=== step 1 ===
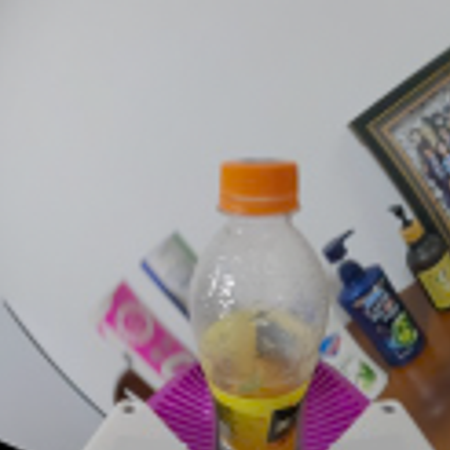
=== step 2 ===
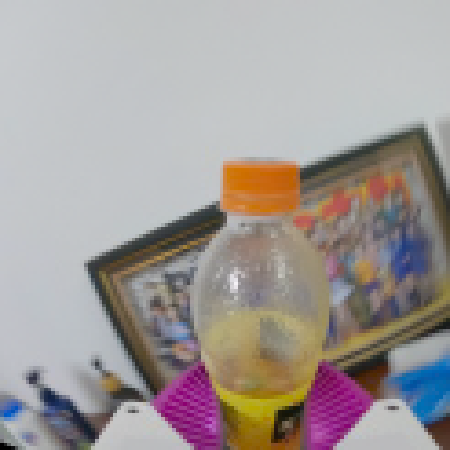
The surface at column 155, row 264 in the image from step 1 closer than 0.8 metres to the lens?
yes
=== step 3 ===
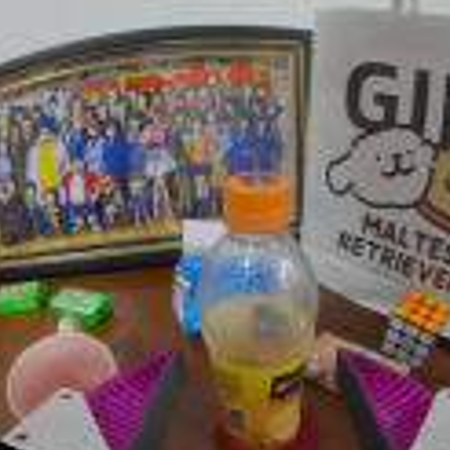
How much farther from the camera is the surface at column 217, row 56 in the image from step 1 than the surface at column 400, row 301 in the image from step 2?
0.130 metres
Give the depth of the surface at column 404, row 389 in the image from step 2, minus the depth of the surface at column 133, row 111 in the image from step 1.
-0.367 metres
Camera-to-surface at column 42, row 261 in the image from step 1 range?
around 0.910 metres
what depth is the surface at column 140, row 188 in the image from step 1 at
around 0.721 metres
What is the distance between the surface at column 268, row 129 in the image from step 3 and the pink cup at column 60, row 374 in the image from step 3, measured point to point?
around 0.425 metres
